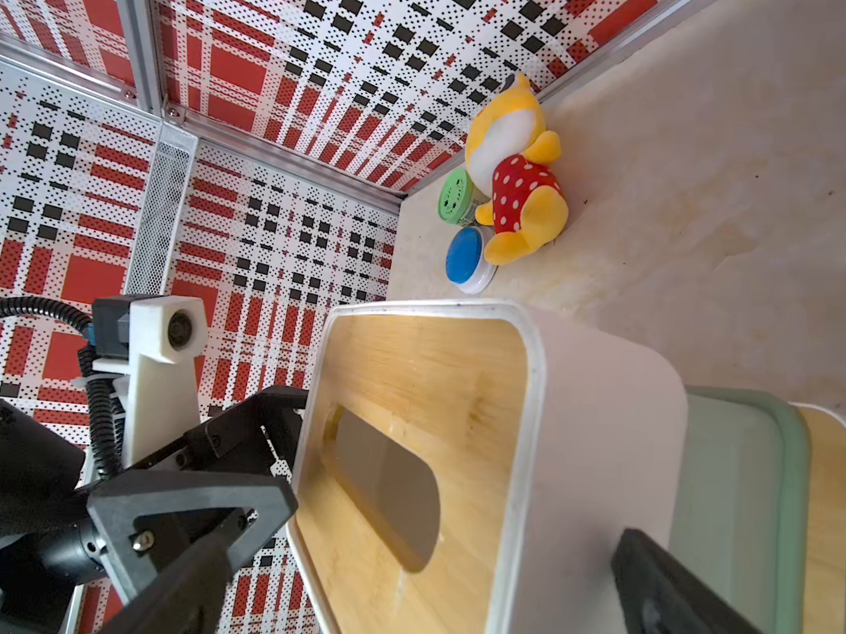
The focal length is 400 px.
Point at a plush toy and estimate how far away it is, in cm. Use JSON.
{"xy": [512, 145], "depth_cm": 42.8}
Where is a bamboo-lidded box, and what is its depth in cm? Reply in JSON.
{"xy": [492, 433], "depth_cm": 9.7}
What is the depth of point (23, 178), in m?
0.600
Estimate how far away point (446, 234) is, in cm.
64.8
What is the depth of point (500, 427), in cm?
9.5
